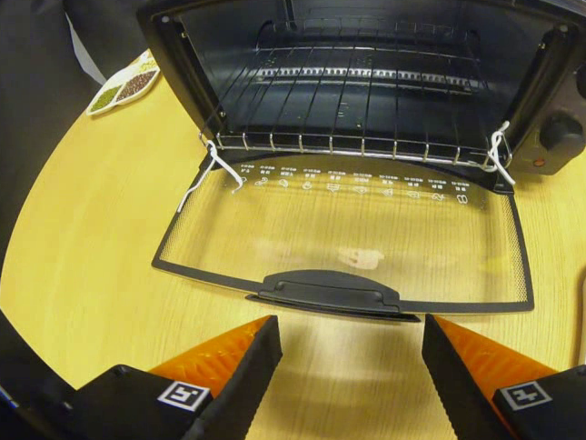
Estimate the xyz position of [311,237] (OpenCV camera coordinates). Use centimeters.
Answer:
(1.4, 1.6, 22.4)

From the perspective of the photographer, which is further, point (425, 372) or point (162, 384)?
point (425, 372)

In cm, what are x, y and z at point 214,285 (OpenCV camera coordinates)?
(-6.2, 5.7, 21.4)

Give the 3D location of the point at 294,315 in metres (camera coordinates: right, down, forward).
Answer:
(-0.001, 0.077, 0.197)

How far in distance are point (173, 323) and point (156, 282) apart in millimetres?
45

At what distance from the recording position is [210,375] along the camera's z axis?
9.2 centimetres

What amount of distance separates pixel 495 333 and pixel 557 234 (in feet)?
0.399

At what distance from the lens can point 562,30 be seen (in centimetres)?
7.2

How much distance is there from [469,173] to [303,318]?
177 millimetres

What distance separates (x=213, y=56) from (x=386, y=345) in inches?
11.25

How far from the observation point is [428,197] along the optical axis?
224mm

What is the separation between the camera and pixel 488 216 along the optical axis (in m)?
0.202

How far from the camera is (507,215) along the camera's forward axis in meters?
0.199

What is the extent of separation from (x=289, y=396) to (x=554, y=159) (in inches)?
11.89

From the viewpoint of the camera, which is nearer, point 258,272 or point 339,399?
point 339,399

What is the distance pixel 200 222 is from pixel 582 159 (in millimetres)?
426

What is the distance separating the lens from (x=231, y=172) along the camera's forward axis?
0.249 m

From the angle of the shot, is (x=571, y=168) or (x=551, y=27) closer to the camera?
(x=551, y=27)

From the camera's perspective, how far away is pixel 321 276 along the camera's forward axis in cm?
20.1

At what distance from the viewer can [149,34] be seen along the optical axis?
151 mm

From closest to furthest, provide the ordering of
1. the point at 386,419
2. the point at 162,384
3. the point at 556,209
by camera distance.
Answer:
the point at 162,384 → the point at 386,419 → the point at 556,209

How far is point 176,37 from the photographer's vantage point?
16.0 cm

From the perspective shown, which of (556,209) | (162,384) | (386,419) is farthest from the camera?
(556,209)
